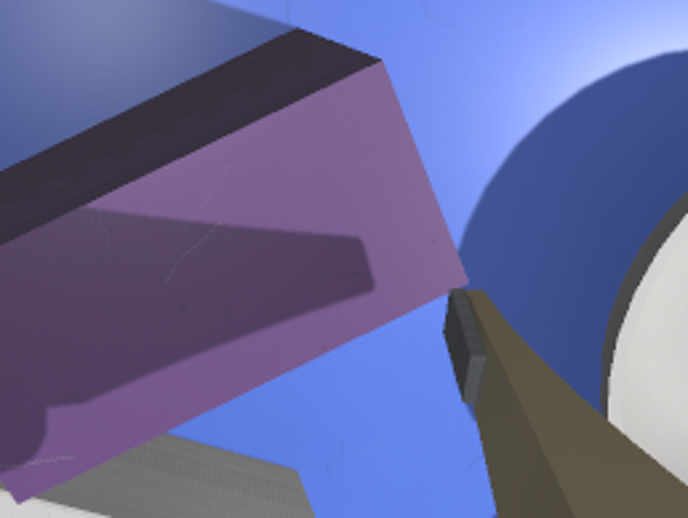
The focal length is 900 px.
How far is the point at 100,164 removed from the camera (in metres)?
0.142

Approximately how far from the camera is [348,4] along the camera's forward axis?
0.179m

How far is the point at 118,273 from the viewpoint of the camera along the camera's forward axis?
0.127 meters

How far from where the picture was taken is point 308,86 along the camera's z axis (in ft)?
0.431

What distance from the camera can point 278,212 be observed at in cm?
13.1

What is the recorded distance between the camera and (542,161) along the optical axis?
202 millimetres

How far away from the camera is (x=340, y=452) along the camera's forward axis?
0.698 feet

